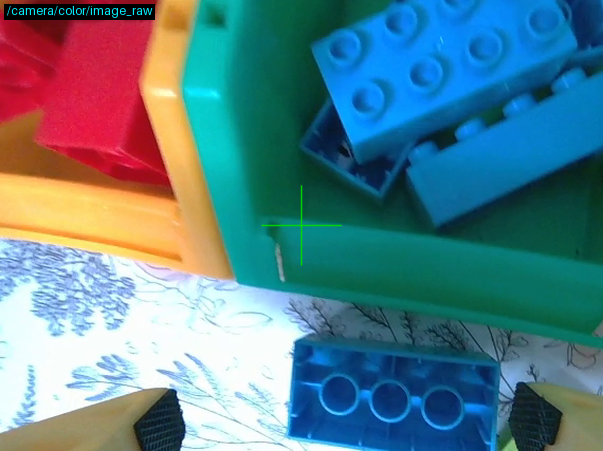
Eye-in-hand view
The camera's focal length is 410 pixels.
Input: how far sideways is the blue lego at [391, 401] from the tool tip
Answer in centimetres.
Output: Right 1.4 cm
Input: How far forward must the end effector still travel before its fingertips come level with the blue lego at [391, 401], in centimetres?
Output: 2.4 cm
